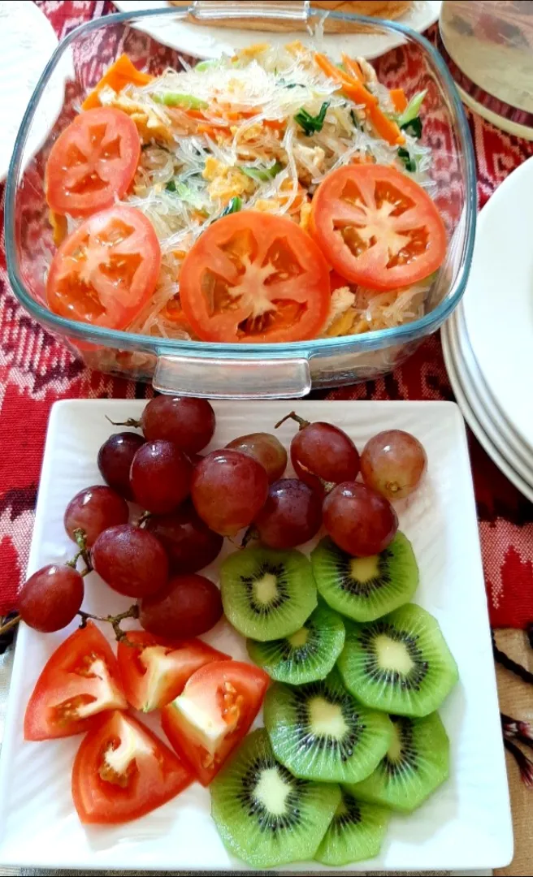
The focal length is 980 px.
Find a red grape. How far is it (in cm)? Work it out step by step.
Position in the image: (323, 455)
Opposite edges: (289, 415), (345, 481)
Apparent span = √((345 - 289)² + (481 - 415)²) = 87 px
True span ≈ 3.5 cm
Distance = focal length · true span / apparent span = 980 · 3.5 / 87 = 39.4 cm
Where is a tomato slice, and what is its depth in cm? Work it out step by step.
Position in the image: (254, 281)
Opposite edges: (179, 277), (328, 286)
Apparent span = √((328 - 179)² + (286 - 277)²) = 149 px
True span ≈ 6.1 cm
Distance = focal length · true span / apparent span = 980 · 6.1 / 149 = 40.1 cm
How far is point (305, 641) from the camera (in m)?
0.37
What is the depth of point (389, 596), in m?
0.38
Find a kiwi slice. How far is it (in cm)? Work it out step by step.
Position in the image: (270, 807)
Opposite edges: (227, 763), (314, 854)
Apparent span = √((314 - 227)² + (854 - 763)²) = 126 px
True span ≈ 4.5 cm
Distance = focal length · true span / apparent span = 980 · 4.5 / 126 = 35.0 cm
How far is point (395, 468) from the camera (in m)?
0.39
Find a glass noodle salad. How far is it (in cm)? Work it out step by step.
Position in the image: (242, 200)
Opposite edges: (53, 207), (428, 196)
Apparent span = √((428 - 53)² + (207 - 196)²) = 375 px
True span ≈ 16.3 cm
Distance = focal length · true span / apparent span = 980 · 16.3 / 375 = 42.6 cm
